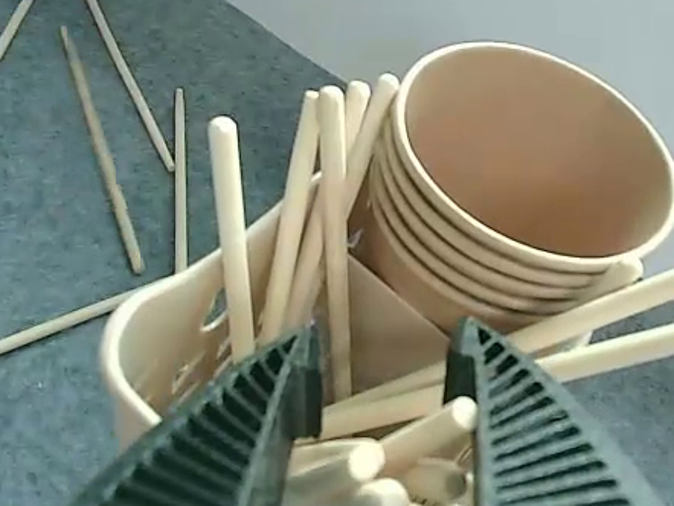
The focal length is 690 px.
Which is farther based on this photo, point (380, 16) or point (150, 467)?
point (380, 16)

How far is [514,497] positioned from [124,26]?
0.518 m

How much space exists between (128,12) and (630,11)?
369mm

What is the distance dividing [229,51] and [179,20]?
4.8 cm

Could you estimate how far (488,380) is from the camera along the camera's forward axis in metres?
0.111

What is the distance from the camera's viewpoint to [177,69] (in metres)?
0.513

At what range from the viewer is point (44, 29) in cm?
50.5

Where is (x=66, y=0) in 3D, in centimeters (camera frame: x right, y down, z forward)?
(-20.5, -19.2, 52.7)

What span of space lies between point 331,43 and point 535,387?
52.1cm

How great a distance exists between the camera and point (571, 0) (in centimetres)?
45.4

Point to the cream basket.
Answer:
(139, 345)

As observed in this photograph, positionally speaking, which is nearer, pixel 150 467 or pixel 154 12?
pixel 150 467

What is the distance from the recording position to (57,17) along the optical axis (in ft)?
1.691

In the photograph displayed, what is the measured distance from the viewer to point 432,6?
514 mm

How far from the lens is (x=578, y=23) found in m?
0.461

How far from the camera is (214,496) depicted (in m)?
0.090

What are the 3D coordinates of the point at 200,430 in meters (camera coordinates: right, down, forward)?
(-0.019, 0.025, 0.101)
